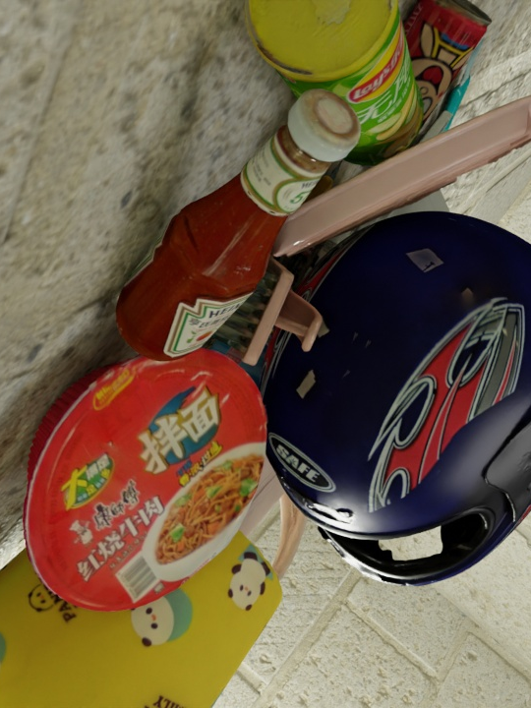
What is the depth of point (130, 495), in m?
0.588
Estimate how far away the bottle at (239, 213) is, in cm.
49.0
